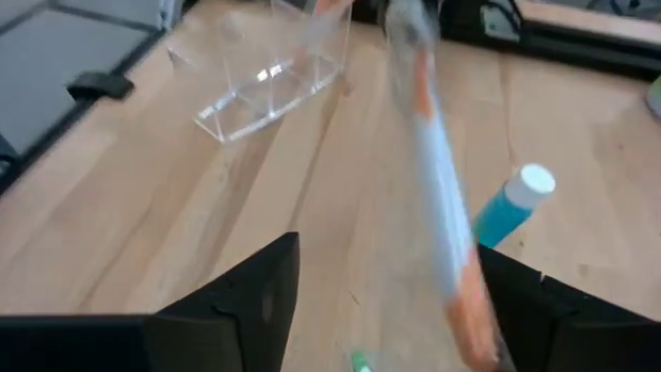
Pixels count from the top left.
Is point (267, 318) nearer the camera than point (34, 65), or is it the reverse? Tell me briefly.
Weighing point (267, 318) against point (34, 65) for camera distance, the nearer is point (267, 318).
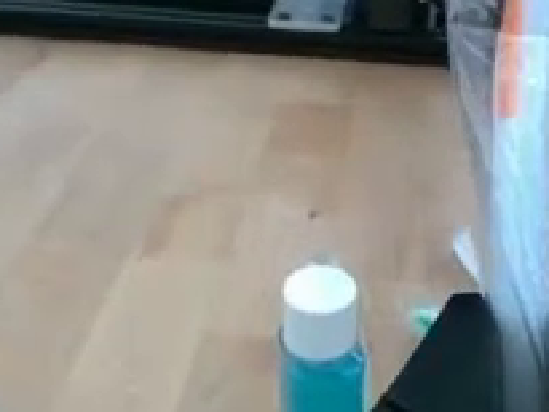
Is point (370, 223) nearer the camera than point (148, 378), or is it the reverse? Tell me briefly.
Weighing point (370, 223) against point (148, 378) for camera distance, the nearer is point (148, 378).
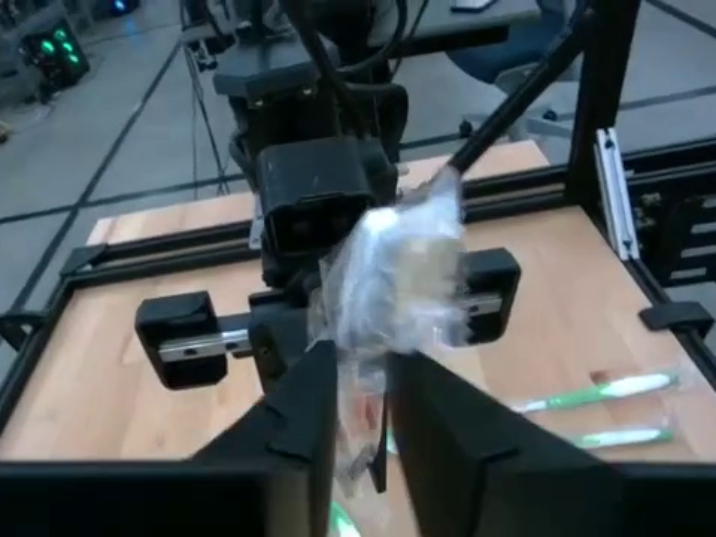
Is point (510, 300) nearer the camera than point (51, 220), or is it the reverse? Tell me briefly.
Weighing point (510, 300) against point (51, 220) for camera distance, the nearer is point (510, 300).
